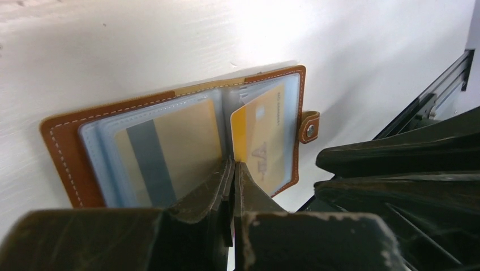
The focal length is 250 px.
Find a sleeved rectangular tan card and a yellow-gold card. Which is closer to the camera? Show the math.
Sleeved rectangular tan card: at (147, 130), depth ≈ 12.0 cm
Yellow-gold card: at (258, 118), depth ≈ 15.9 cm
Comparison: 12.0 < 15.9
Answer: sleeved rectangular tan card
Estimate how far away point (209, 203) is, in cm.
8.2
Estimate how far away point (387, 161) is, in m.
0.153
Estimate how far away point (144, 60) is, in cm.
11.6
